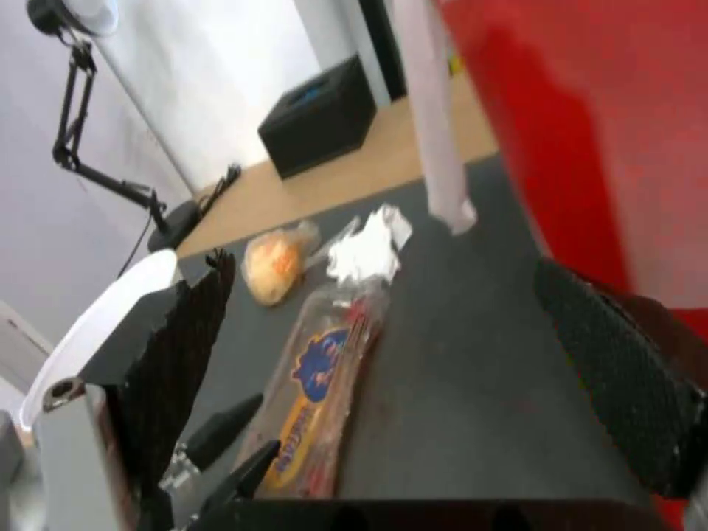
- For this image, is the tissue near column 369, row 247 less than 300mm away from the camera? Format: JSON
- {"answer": false}
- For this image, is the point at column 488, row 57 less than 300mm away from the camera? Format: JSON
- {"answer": true}
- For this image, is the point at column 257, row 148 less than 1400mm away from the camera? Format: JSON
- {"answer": true}
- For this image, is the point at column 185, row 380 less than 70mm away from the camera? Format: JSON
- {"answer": false}
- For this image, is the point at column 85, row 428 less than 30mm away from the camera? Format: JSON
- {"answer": false}
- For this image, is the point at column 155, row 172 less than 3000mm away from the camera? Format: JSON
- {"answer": true}
